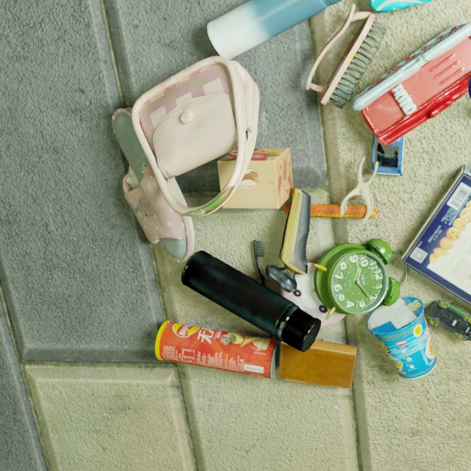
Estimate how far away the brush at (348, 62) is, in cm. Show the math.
Opposite edges: (371, 12), (321, 103)
Physical size across the view ≈ 15.4 cm
Apparent size = √((371 − 321)² + (103 − 12)²) = 104 px
Focal length ≈ 670 px
Depth = focal length × physical size ÷ apparent size = 670 × 15.4 ÷ 104 = 99.2 cm
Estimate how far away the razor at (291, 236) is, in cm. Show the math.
Opposite edges: (308, 194), (282, 289)
Physical size across the view ≈ 15.8 cm
Apparent size = √((308 − 282)² + (289 − 194)²) = 98 px
Depth = focal length × physical size ÷ apparent size = 670 × 15.8 ÷ 98 = 108.0 cm
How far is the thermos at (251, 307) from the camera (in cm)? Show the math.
Opposite edges: (186, 263), (315, 338)
Physical size across the view ≈ 24.9 cm
Apparent size = √((315 − 186)² + (338 − 263)²) = 149 px
Depth = focal length × physical size ÷ apparent size = 670 × 24.9 ÷ 149 = 112.0 cm
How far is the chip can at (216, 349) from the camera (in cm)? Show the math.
Opposite edges: (155, 338), (277, 358)
Physical size across the view ≈ 21.8 cm
Apparent size = √((277 − 155)² + (358 − 338)²) = 124 px
Depth = focal length × physical size ÷ apparent size = 670 × 21.8 ÷ 124 = 117.8 cm
